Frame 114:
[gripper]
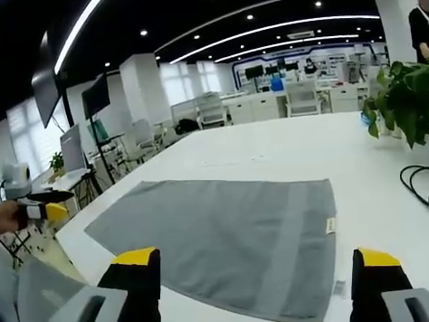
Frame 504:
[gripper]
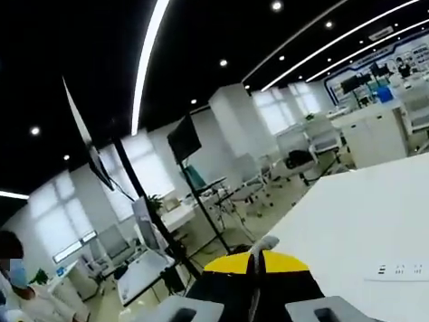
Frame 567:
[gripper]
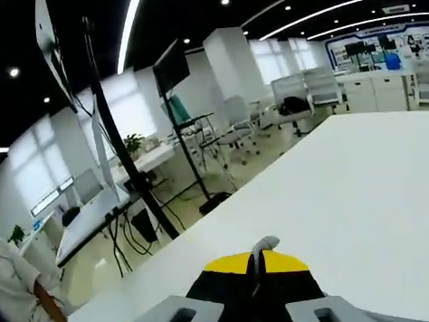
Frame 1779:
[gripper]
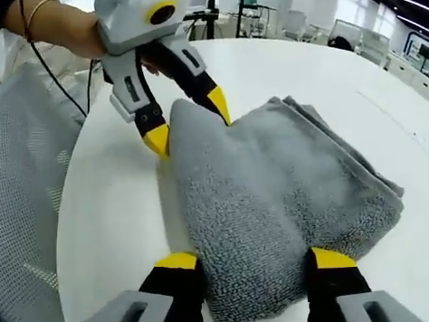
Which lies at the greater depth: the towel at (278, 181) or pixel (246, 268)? The towel at (278, 181)
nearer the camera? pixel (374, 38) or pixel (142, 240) Pixel (142, 240)
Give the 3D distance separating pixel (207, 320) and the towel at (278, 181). 0.12 m
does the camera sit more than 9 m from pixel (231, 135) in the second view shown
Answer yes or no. No
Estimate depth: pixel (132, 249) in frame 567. 2.01 m
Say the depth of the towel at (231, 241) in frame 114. 0.33 m
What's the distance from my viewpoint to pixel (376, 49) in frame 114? 3.90 m
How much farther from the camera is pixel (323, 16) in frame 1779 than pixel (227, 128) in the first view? 1.62 m
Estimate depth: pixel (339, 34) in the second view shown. 3.19 m
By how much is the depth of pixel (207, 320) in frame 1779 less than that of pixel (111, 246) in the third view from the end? 2.66 m
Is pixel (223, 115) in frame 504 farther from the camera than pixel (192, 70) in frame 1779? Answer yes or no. Yes
